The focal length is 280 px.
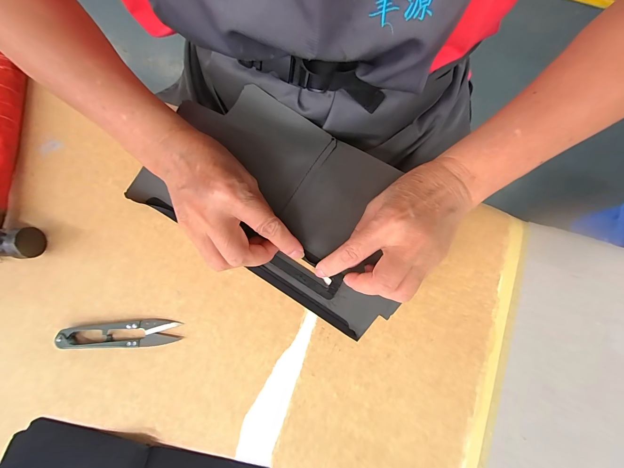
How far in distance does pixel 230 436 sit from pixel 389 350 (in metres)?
0.155

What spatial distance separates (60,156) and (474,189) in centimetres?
40.0

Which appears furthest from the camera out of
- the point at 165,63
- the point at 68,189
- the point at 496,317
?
the point at 165,63

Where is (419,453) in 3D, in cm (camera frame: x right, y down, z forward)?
(9.0, 18.5, 23.7)

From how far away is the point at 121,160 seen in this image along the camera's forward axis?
286 millimetres

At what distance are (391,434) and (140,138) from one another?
0.330 m

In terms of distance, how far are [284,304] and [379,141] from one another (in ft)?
0.733

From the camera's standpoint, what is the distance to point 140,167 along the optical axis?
283mm

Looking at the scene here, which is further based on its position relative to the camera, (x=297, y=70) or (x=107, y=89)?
(x=297, y=70)

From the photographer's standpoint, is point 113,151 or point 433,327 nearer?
point 433,327

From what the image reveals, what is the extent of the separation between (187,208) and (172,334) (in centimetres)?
12.1

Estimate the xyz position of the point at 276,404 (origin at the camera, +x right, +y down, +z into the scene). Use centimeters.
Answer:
(-3.1, 14.8, 24.4)

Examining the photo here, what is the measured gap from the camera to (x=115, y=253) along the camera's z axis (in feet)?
0.901

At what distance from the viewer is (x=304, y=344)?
0.835 feet

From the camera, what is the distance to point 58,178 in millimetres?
284

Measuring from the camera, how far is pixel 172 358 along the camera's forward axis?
25.3 cm

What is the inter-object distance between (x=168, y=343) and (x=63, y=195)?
0.610ft

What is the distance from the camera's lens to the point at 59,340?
24.6 cm

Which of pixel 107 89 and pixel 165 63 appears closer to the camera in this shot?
pixel 107 89

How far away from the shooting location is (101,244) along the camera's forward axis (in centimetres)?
27.5

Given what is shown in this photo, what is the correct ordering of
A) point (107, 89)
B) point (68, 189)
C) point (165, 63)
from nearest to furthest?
point (107, 89) → point (68, 189) → point (165, 63)

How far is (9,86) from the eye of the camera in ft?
0.925

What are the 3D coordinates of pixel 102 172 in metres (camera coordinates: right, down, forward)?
(-0.213, -0.063, 0.286)
